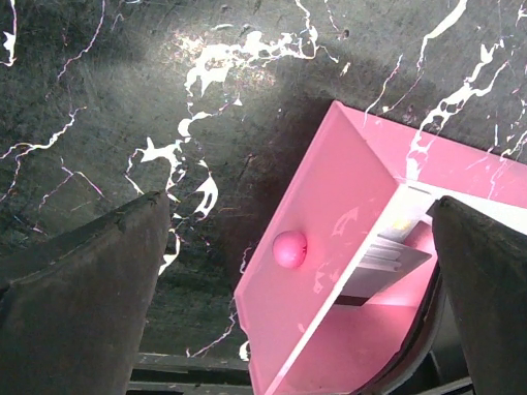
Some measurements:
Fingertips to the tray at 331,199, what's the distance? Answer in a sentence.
From the fingertips, the distance to the tray at 331,199 comes to 7.0 cm.
